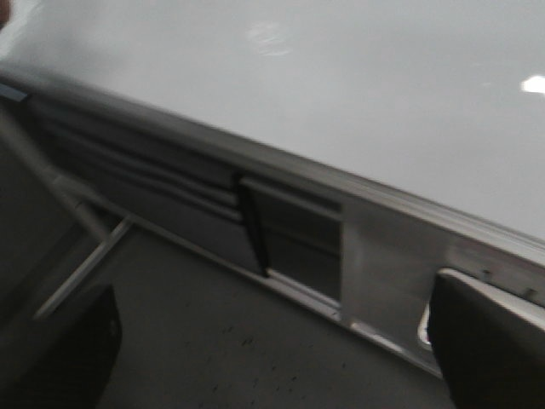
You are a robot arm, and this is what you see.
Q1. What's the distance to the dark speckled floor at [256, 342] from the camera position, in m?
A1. 1.135

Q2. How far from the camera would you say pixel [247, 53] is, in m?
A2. 0.371

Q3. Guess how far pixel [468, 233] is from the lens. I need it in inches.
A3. 12.5

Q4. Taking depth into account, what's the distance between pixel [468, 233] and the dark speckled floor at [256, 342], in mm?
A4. 919

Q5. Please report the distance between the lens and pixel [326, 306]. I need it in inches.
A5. 28.1

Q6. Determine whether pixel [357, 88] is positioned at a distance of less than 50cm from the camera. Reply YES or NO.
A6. YES

